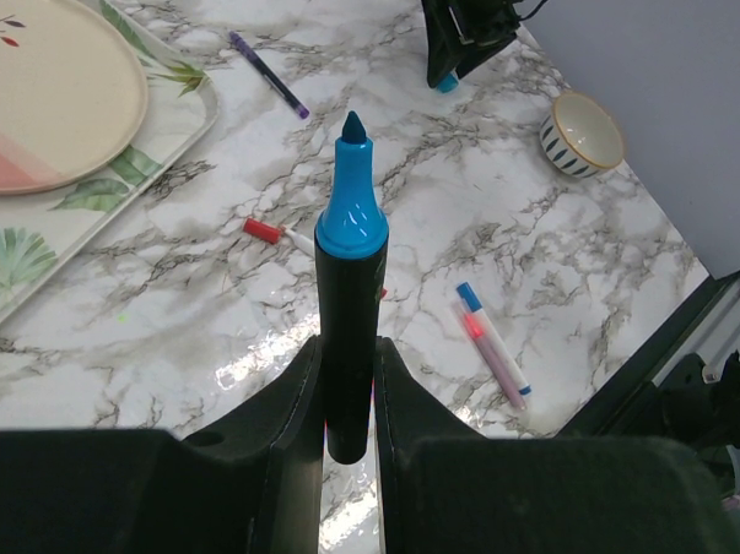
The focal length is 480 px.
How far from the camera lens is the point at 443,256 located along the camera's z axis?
19.31 inches

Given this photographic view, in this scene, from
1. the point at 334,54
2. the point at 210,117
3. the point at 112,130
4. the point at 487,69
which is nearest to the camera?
the point at 112,130

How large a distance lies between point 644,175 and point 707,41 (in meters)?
0.189

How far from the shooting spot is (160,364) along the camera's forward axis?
347 millimetres

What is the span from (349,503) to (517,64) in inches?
24.20

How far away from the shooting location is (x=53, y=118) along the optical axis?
37.2 cm

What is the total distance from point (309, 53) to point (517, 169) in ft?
0.913

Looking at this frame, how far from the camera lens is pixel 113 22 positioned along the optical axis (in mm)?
434

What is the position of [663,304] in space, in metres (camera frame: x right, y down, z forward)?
(0.372, 0.035, 0.602)

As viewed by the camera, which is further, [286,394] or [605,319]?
[605,319]

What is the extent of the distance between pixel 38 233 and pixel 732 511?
0.707 metres

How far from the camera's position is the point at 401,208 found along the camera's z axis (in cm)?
49.4

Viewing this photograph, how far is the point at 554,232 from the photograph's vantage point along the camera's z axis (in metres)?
0.573

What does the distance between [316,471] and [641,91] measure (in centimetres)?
77.7

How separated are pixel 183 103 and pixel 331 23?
226 mm

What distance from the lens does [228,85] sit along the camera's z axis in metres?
0.470

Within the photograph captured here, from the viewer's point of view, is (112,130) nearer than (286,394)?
No

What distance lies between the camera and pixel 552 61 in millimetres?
765

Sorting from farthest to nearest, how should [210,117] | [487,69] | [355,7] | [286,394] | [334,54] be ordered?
[487,69]
[355,7]
[334,54]
[210,117]
[286,394]

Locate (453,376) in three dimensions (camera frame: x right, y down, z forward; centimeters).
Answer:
(7.7, 9.2, 43.9)

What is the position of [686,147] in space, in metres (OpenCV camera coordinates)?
(0.449, -0.183, 0.676)

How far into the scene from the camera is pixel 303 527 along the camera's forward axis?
0.086m
